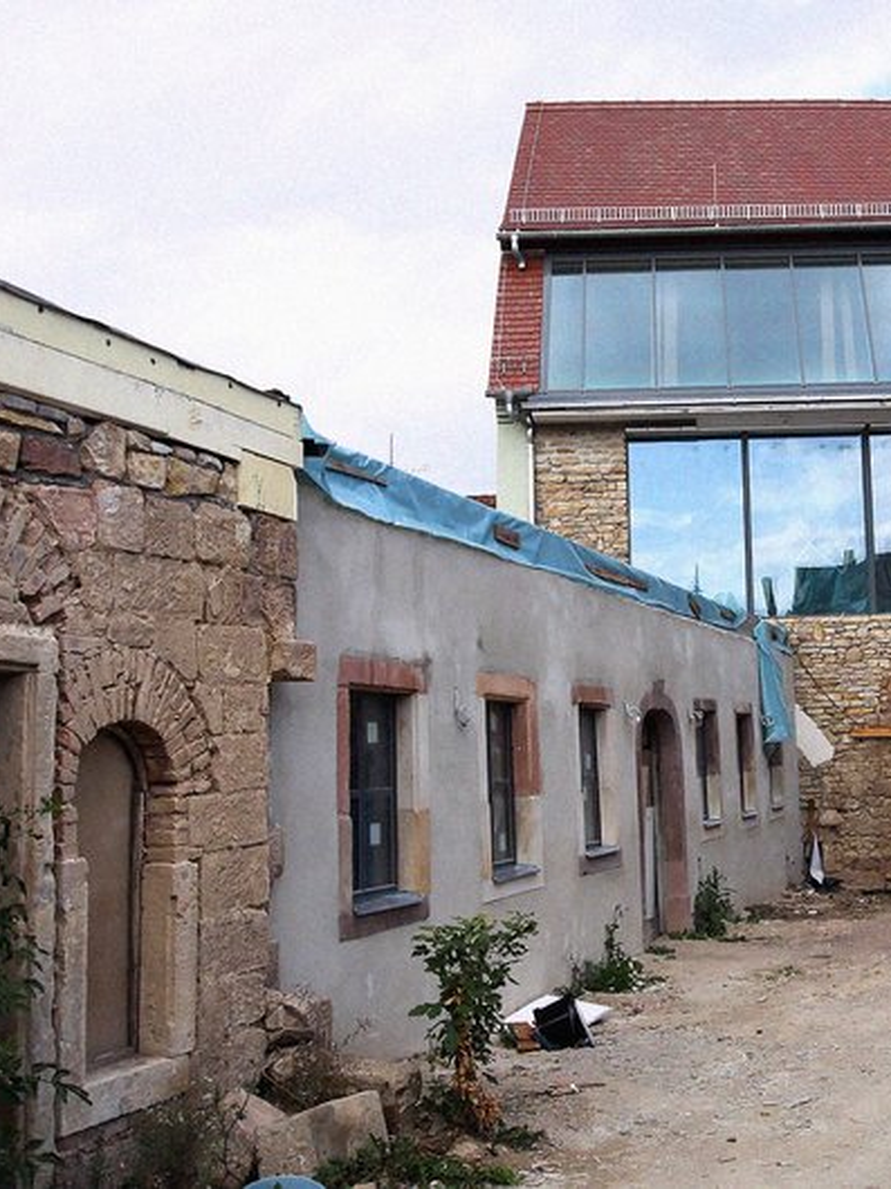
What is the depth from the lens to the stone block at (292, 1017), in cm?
624.6
